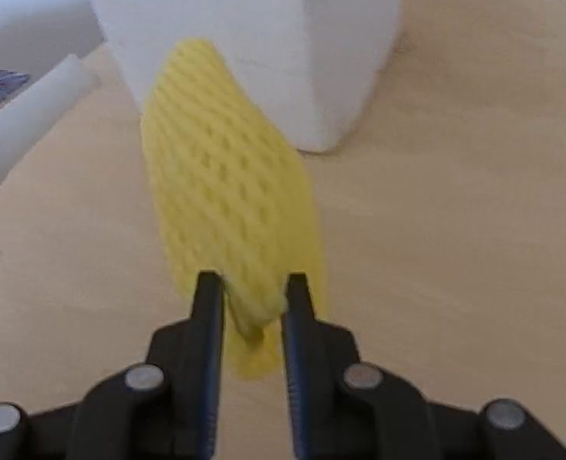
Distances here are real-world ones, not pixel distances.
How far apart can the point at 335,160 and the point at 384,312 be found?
0.348 feet

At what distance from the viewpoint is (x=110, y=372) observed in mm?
209

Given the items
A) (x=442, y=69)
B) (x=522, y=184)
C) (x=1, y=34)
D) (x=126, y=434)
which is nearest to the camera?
(x=126, y=434)

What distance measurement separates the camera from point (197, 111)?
0.435 feet

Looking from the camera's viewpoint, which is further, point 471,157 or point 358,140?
point 358,140

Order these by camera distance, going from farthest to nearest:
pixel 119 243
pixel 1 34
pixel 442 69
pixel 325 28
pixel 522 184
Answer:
pixel 1 34
pixel 442 69
pixel 119 243
pixel 522 184
pixel 325 28

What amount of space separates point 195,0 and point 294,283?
7.54 inches

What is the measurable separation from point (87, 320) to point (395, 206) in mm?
173

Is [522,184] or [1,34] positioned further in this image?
[1,34]

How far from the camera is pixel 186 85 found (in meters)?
0.142

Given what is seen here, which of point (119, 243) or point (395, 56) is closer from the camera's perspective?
point (119, 243)

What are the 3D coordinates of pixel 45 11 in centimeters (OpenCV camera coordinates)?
(-58.3, -52.2, 96.0)

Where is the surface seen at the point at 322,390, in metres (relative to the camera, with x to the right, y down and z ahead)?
(0.007, 0.028, 0.080)

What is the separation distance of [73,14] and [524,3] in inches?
42.20

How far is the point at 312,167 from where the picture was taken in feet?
0.912

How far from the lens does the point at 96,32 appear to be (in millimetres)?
1115

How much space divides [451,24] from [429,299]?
273 mm

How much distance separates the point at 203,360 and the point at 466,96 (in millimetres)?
279

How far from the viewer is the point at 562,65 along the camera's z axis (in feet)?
0.988

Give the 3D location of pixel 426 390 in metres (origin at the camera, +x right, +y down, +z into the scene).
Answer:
(0.058, 0.067, 0.180)

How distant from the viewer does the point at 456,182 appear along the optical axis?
0.818 feet

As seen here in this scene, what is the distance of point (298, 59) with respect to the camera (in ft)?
0.769

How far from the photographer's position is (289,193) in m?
0.119
